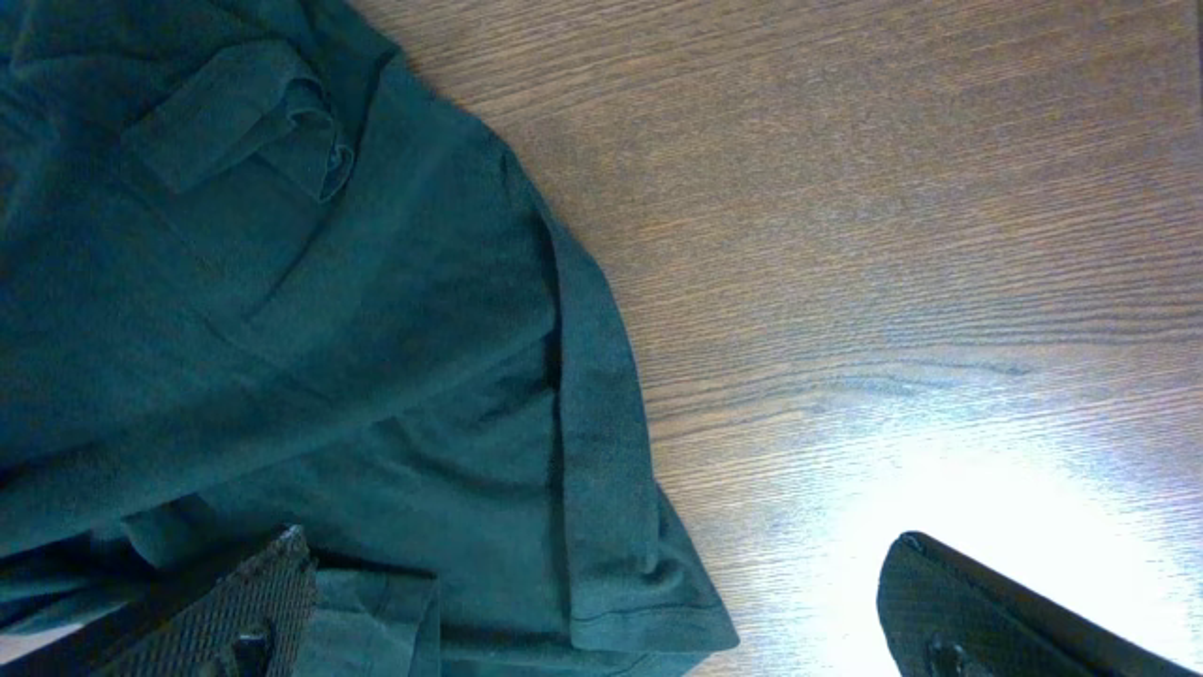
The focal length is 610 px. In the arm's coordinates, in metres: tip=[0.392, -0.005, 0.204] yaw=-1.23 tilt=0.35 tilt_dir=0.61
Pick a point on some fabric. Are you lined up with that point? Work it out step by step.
Fabric: pixel (314, 350)
Going straight down, the gripper lands at: (639, 368)
Gap right in the picture ≈ -0.172 m
Gap up in the picture ≈ 0.006 m
Picture right, in the arm's axes = (cos(yaw), sin(yaw)) = (cos(-1.23), sin(-1.23)) = (0.334, -0.942)
Picture up, in the arm's axes = (-sin(yaw), cos(yaw)) = (0.942, 0.334)
Move = gap right * picture right + gap up * picture up = -0.172 * (0.334, -0.942) + 0.006 * (0.942, 0.334) = (-0.052, 0.164) m
New position = tip + move = (0.392, -0.005) + (-0.052, 0.164) = (0.340, 0.159) m
Length of the move = sqrt((-0.052)^2 + 0.164^2) = 0.172 m
Lined up (within 0.02 m)? 0.172 >= 0.02, so no
